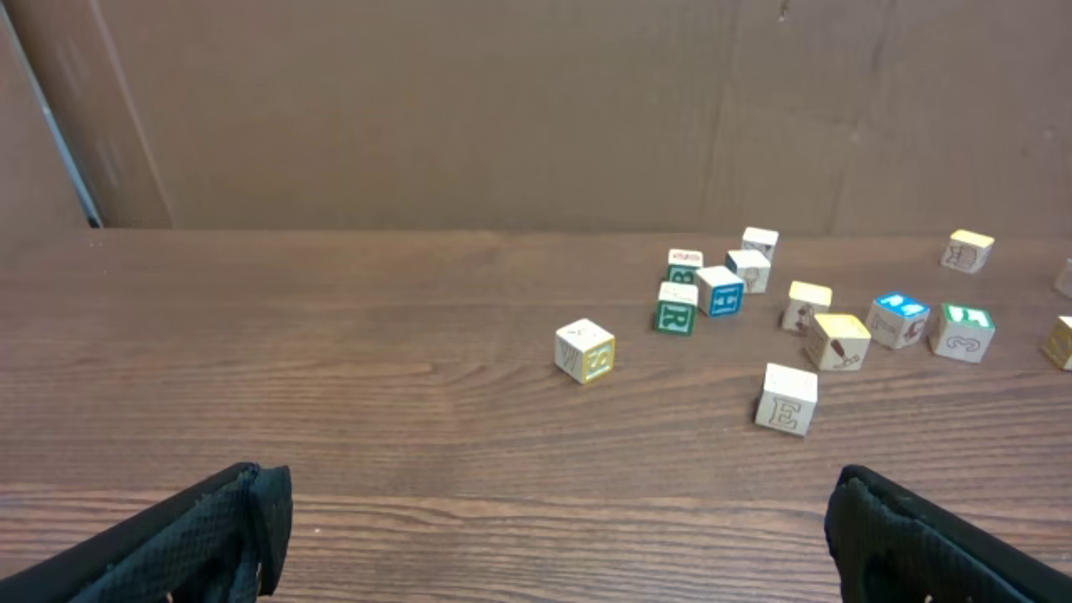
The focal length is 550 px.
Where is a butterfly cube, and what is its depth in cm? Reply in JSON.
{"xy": [898, 315], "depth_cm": 40.8}
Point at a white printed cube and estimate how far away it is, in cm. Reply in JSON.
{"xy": [582, 340], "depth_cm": 38.0}
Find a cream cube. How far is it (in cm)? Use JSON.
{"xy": [809, 295], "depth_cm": 43.2}
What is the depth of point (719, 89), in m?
0.55
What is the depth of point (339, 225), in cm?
67.4
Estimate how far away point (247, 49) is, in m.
0.58
